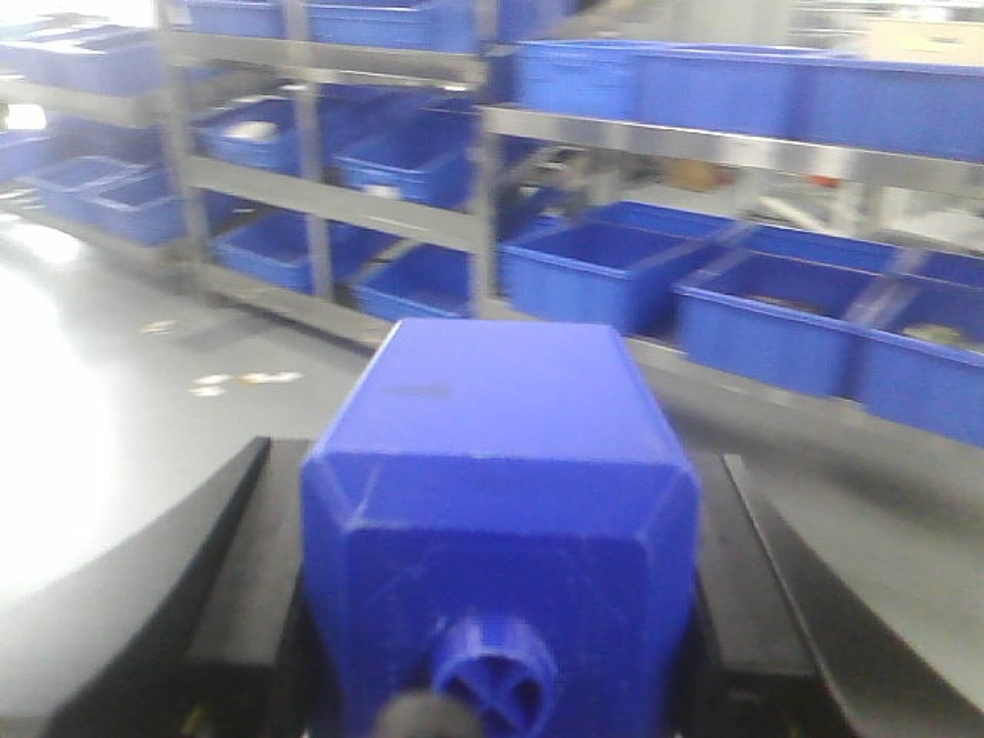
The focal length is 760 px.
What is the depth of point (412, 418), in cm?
8.9
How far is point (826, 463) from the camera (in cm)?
209.2
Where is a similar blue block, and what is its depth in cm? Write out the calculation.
Location: (500, 514)
Edges: (303, 528), (697, 528)
Size in the image = 697 - 303 = 394 px
Actual size ≈ 4.3 cm
Depth = focal length × actual size / size in the image = 760 × 4.3 / 394 = 8.3 cm
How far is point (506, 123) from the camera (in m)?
1.749
